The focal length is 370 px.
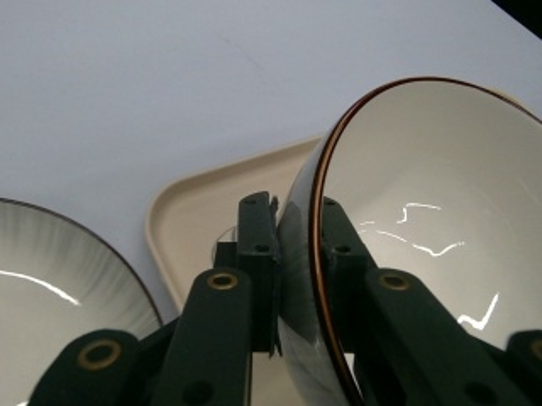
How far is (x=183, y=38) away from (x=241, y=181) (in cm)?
15.4

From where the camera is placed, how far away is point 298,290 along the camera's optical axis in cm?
7.5

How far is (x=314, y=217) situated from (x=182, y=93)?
0.224 m

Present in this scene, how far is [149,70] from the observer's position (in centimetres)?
27.4

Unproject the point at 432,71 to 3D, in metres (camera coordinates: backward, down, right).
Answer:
(-0.388, -0.135, 0.166)

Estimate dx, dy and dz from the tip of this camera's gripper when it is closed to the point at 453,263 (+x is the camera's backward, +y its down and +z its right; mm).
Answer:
(-28, 15, 65)

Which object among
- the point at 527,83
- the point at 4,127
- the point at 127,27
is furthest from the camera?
the point at 527,83

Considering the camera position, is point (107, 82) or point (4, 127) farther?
point (107, 82)

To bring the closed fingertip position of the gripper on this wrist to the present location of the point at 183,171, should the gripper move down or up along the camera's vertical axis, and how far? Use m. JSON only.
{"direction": "up", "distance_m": 0.027}

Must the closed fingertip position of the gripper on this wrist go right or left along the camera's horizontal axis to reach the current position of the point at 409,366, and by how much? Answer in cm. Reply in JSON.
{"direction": "right", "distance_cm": 1.6}

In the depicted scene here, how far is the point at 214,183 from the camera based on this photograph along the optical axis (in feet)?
0.745

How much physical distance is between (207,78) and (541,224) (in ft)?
0.788

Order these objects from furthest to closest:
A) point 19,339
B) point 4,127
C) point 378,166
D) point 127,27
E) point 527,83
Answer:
1. point 527,83
2. point 127,27
3. point 4,127
4. point 19,339
5. point 378,166

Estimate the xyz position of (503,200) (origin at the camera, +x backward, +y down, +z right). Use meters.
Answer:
(-0.122, -0.001, 0.075)

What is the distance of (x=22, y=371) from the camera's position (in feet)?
0.478

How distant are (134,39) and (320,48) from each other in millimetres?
171

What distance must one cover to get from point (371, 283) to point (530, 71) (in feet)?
1.665

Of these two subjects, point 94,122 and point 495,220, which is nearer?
point 495,220

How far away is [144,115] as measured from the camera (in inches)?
9.76

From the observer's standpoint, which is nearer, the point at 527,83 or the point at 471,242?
the point at 471,242

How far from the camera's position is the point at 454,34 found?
1.482 ft

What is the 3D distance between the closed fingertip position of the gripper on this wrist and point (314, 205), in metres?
0.038

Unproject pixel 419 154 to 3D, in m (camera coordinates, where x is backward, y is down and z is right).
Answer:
(-0.124, -0.016, 0.048)

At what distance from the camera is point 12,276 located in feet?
0.526

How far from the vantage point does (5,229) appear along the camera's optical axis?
160 mm

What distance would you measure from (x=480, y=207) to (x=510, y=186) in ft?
0.040

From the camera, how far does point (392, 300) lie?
0.064m
